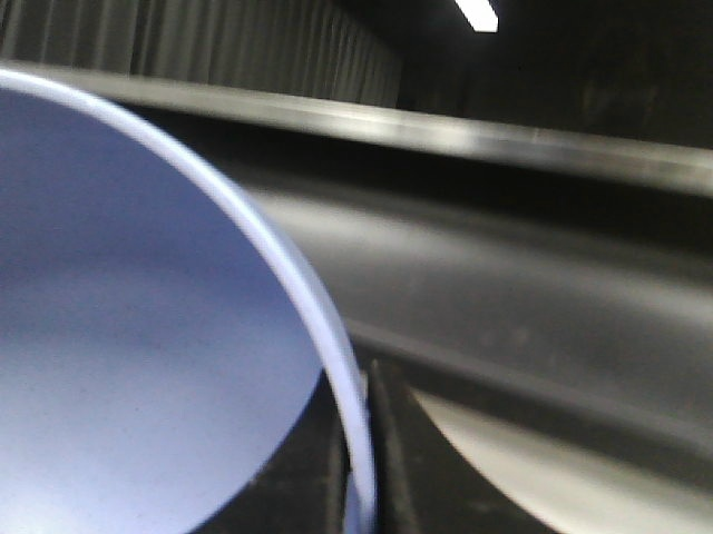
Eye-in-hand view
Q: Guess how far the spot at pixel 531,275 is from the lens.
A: 0.324 m
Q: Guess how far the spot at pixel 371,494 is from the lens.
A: 0.084 m
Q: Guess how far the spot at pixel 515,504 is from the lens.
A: 0.066 m
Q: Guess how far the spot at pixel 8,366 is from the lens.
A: 0.151 m
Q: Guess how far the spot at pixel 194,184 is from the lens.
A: 0.120 m
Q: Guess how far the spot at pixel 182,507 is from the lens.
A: 0.146 m
